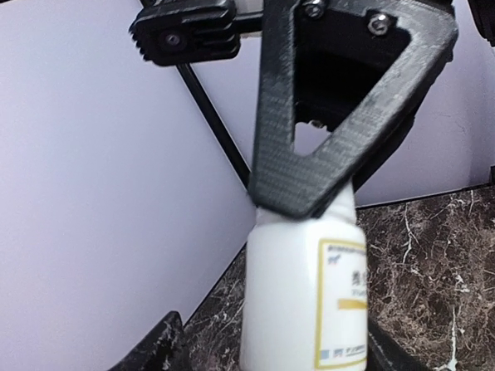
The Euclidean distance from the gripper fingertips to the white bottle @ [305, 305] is 4 centimetres.
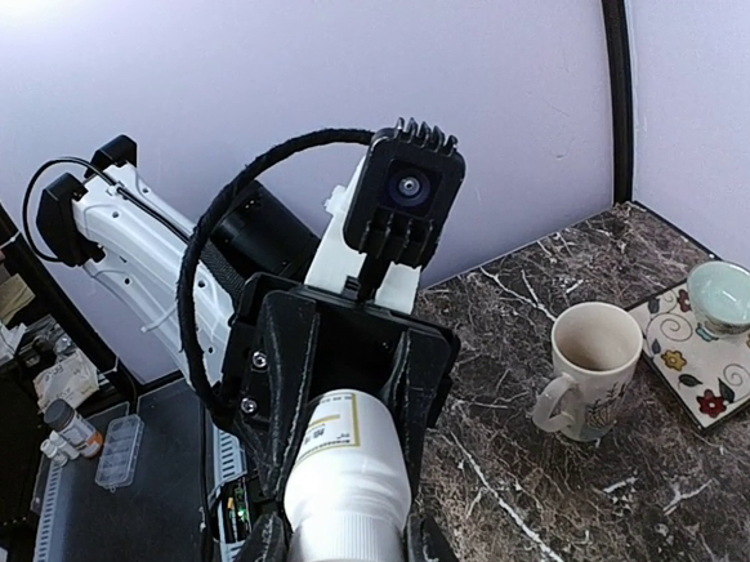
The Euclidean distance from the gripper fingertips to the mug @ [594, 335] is 41 centimetres.
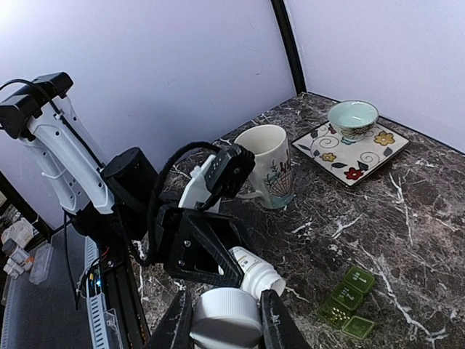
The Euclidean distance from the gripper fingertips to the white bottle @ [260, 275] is 10 centimetres.
